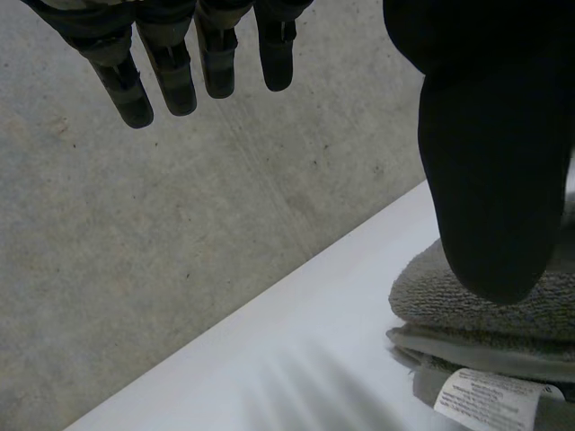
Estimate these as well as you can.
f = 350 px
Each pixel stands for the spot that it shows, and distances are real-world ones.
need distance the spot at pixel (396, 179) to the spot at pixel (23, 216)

Around 26.3 inches, point to point.

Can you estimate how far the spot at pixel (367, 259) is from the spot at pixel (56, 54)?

Straight line: 22.8 inches.

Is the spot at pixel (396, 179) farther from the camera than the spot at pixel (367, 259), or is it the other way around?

The spot at pixel (396, 179) is the more distant one.

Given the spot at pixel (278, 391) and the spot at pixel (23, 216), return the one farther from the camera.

The spot at pixel (23, 216).

